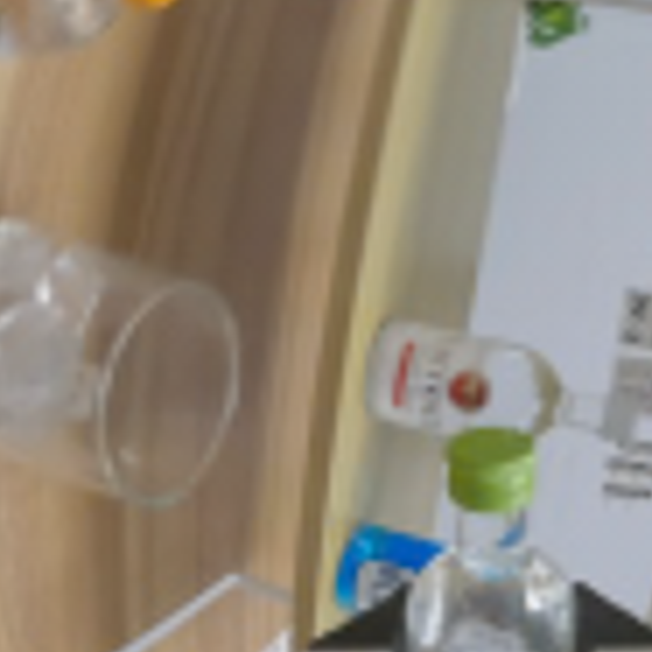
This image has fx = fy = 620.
Looking at this photo, is the surface at [326, 206] or the surface at [73, 38] farther from where the picture was taken?
surface at [326, 206]
Looking at this photo, is the surface at [234, 283] or the surface at [431, 143] farther from where the picture was taken?
surface at [234, 283]
Looking at this photo, is the surface at [59, 445] or the surface at [94, 634] farther from where the picture was taken?
surface at [94, 634]
Give me the range from the camera to the surface at [199, 304]. I need it in centimeters.
17.4
